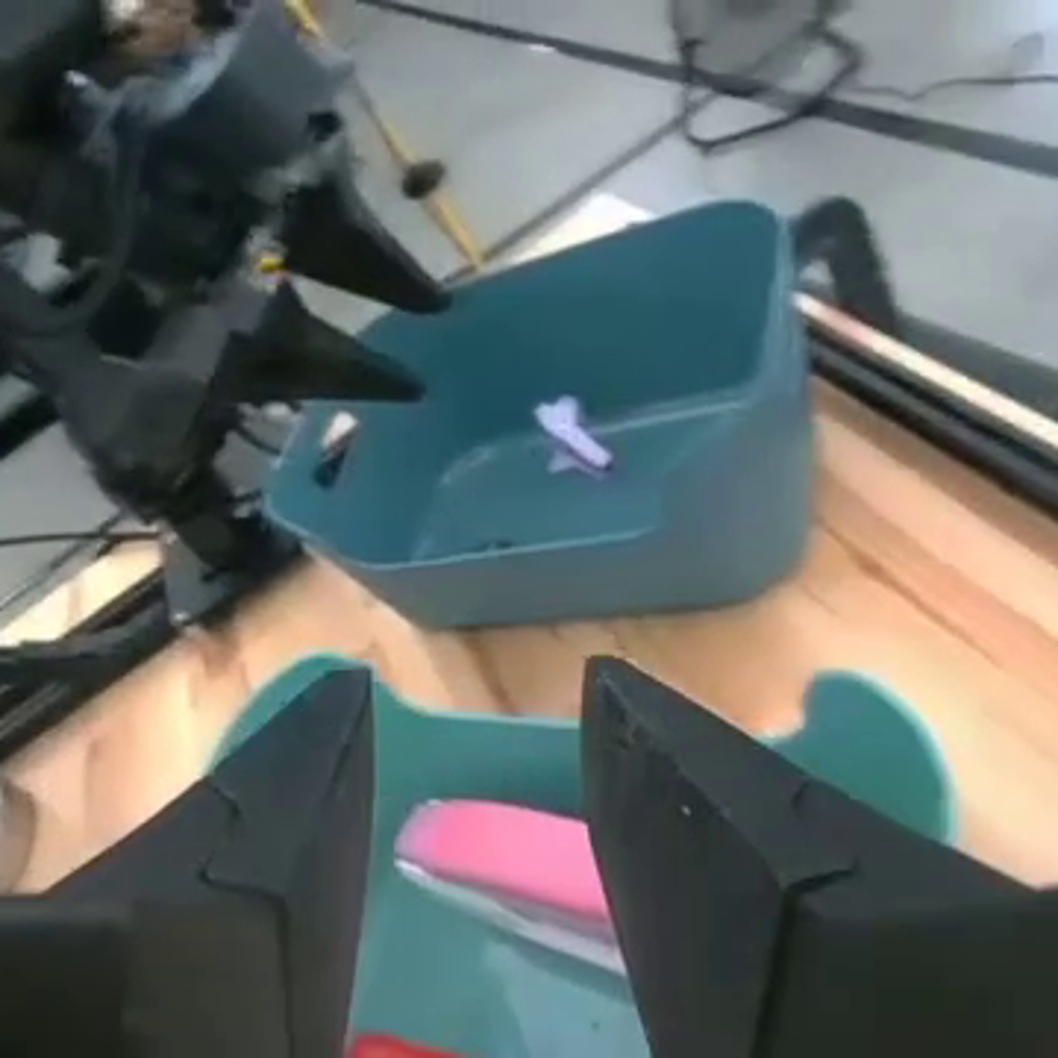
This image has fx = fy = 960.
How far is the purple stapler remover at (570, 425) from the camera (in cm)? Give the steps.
Real size ~ 4.4 cm
Opposite edges: (562, 397), (583, 467)
Size in the image = sqrt((583 - 562)**2 + (467 - 397)**2) = 73 px
Distance from the camera = focal length * real size / size in the image = 960 * 4.4 / 73 = 57.9 cm
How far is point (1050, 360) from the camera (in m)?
1.497
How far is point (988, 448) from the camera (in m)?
0.426
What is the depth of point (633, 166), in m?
2.685
